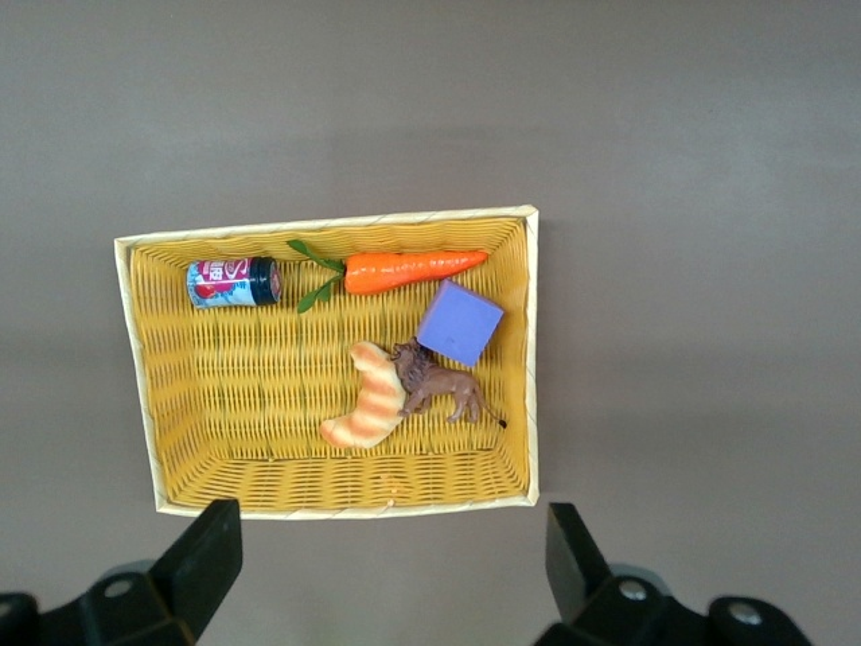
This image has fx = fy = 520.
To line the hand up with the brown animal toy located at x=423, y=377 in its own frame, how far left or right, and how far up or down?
0.3 cm right / 3.4 cm down
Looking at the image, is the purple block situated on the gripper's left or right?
right
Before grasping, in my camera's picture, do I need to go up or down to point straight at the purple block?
up
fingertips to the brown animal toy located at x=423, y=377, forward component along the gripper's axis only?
35.7 cm
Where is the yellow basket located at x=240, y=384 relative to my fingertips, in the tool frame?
19.4 cm left / 5.0 cm down / 39.5 cm forward
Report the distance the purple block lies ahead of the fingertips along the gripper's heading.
32.3 cm
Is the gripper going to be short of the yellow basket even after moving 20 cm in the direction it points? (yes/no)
yes
